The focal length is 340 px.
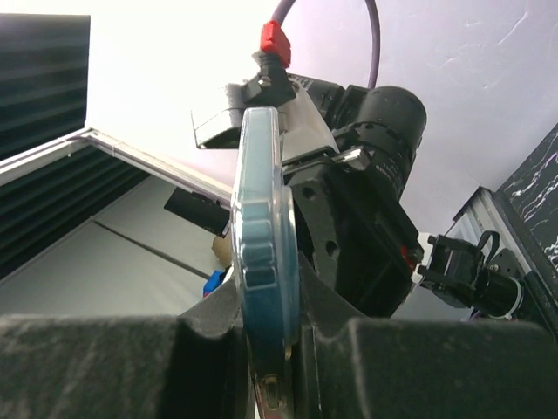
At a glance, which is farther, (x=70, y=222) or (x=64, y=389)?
(x=70, y=222)

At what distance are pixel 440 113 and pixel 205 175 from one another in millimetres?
564

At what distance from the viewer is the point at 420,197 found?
76.9 centimetres

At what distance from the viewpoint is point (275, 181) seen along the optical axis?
7.5cm

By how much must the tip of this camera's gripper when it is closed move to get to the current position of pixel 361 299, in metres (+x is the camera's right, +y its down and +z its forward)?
(0.049, 0.031, 0.050)

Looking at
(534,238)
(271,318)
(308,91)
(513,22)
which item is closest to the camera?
(271,318)

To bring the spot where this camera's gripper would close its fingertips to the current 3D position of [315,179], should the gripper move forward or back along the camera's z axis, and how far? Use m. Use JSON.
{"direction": "forward", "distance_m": 0.022}

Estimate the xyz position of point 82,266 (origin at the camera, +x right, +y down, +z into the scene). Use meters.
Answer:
(-1.826, 0.497, 3.141)

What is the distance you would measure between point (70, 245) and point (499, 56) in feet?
11.86

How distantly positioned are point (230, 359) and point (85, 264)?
3.62m

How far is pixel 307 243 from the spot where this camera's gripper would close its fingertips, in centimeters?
5.5

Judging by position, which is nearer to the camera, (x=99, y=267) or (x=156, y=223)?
(x=99, y=267)

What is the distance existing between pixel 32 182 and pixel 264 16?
286.0cm

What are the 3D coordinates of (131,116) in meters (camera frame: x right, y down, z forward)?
(-0.374, -0.243, 0.858)

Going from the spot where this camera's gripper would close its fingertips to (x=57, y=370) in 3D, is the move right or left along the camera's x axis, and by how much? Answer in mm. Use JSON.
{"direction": "left", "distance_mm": 19}

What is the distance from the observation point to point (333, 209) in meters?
0.18

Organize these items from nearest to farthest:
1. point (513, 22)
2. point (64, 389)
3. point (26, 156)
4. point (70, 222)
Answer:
point (64, 389)
point (513, 22)
point (26, 156)
point (70, 222)

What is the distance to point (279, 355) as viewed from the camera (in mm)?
79

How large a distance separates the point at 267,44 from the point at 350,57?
565 millimetres

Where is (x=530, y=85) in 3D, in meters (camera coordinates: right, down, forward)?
(0.452, -0.230, 0.608)

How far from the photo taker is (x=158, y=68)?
2.548 ft

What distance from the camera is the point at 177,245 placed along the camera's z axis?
3.49 m

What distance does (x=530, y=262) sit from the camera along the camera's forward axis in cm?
50.2

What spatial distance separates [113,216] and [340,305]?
387.3 cm

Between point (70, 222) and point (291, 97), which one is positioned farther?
point (70, 222)

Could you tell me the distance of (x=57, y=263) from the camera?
3.11m

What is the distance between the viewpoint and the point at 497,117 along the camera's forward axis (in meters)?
0.65
